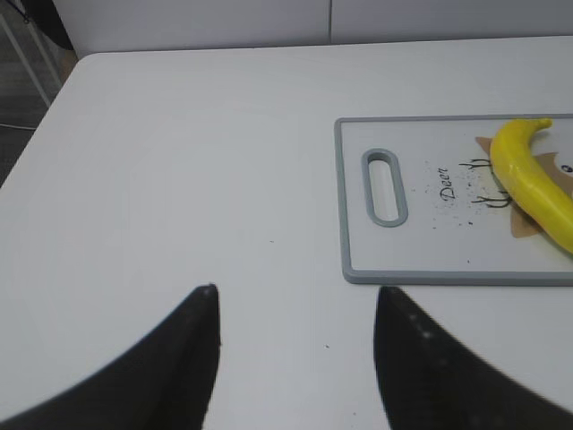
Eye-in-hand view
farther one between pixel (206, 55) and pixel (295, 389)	pixel (206, 55)
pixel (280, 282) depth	402 mm
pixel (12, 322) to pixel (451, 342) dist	414 mm
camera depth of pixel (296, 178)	490 mm
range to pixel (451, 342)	88 mm
